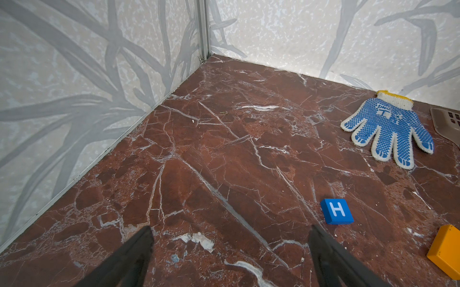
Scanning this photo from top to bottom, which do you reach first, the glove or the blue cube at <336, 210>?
the glove
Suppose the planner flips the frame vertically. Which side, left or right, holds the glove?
right
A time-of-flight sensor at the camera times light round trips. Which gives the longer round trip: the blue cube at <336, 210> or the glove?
the glove
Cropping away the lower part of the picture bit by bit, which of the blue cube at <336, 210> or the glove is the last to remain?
the glove
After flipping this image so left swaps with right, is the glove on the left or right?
left
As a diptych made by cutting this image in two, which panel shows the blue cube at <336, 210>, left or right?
right
